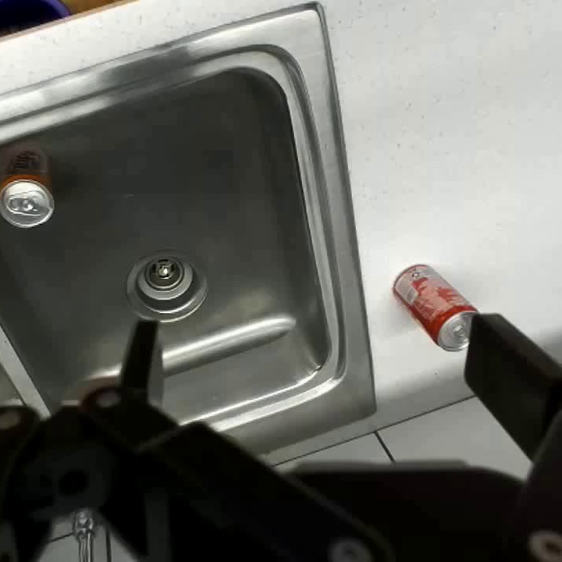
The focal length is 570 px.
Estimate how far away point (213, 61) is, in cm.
52.0
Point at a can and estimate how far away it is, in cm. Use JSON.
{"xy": [436, 303], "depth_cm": 64.3}
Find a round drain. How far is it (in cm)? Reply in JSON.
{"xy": [165, 282], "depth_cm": 81.3}
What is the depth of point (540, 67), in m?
0.59
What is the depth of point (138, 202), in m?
0.71
